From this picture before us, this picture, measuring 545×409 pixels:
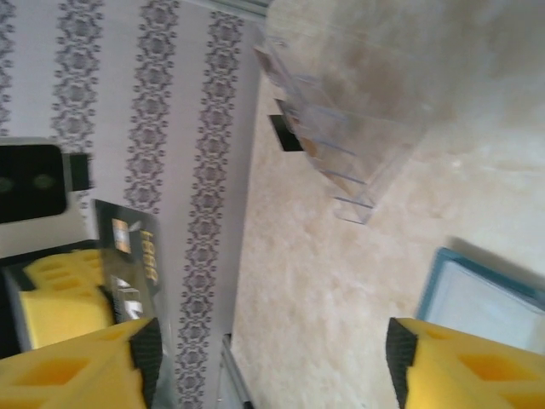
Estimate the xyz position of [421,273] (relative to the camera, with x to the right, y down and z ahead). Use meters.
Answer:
(0.107, 0.047, 0.241)

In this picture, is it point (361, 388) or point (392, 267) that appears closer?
point (392, 267)

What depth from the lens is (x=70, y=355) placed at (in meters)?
0.07

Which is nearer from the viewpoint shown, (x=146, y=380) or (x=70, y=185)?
(x=146, y=380)

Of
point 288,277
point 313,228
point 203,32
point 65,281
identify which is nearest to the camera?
point 65,281

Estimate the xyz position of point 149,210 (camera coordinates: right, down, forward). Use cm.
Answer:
(-25.4, 0.4, 68.9)

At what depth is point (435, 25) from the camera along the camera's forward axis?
246mm

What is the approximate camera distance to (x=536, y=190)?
17.2 centimetres

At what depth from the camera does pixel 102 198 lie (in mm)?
656

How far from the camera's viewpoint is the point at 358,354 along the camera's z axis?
300 mm

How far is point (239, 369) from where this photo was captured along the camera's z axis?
2.099 feet

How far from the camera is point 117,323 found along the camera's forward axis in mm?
133

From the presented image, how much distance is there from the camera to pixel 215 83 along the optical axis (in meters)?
0.70

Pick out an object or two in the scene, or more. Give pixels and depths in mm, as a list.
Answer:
- dark card [132,256]: 112 mm

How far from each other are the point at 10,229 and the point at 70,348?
14.5 centimetres

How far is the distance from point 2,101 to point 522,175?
0.75 meters

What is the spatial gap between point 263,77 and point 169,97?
7.74 inches

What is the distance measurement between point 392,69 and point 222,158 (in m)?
0.49
